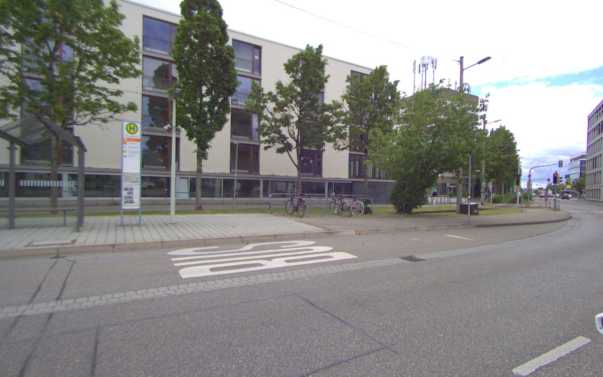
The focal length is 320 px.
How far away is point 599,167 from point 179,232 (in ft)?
279

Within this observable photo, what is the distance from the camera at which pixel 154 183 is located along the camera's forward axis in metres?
56.1

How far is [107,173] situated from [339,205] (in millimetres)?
15398

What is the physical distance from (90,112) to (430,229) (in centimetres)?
1761

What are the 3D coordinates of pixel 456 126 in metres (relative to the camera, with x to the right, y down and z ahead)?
(7.65, -2.92, 15.71)

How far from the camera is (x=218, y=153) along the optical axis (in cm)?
2544

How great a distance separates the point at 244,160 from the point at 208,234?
2167cm

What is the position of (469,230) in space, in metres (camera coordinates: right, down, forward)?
(6.34, 1.53, 12.01)

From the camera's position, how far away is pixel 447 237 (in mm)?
10316

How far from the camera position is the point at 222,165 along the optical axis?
84.0 ft

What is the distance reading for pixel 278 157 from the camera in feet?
92.5

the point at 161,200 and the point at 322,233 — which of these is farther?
the point at 161,200

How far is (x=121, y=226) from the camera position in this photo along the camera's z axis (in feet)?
30.3

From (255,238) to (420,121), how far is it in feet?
34.1

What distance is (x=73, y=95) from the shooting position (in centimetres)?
1465

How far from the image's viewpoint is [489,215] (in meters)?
17.8

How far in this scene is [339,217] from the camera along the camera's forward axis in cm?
1346

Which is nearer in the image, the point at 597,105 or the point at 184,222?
the point at 184,222

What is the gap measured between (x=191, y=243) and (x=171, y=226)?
6.52ft

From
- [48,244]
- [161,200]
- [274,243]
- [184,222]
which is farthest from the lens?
[161,200]

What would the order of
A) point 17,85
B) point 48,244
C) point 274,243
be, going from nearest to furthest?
1. point 48,244
2. point 274,243
3. point 17,85

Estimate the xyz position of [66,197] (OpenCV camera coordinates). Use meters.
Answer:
(-14.34, 0.53, 19.45)

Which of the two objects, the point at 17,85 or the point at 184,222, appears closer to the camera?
the point at 184,222
